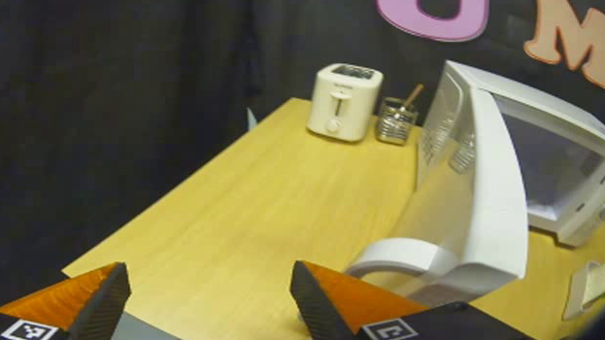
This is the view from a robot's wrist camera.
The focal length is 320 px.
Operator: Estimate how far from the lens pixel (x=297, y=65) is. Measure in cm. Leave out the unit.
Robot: 76.8
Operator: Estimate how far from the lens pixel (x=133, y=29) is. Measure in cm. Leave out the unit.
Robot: 42.6
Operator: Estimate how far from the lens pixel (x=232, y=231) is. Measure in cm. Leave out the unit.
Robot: 37.0
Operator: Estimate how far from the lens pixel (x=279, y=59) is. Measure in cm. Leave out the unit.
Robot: 76.5
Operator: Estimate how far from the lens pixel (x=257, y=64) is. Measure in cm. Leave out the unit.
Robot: 78.5
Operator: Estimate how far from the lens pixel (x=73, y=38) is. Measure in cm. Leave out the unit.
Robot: 33.4
